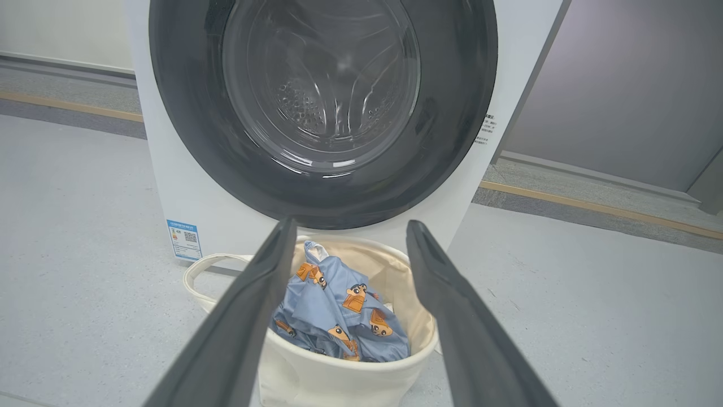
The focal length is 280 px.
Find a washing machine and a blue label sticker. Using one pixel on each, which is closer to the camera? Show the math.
Washing machine: pixel (330, 106), depth ≈ 48.1 cm
Blue label sticker: pixel (184, 232), depth ≈ 61.4 cm
Depths: 48.1 < 61.4
Closer: washing machine
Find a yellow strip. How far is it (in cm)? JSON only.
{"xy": [518, 191], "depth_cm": 121.6}
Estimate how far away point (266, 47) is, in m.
0.43
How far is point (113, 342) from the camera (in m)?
0.51
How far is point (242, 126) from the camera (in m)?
0.48
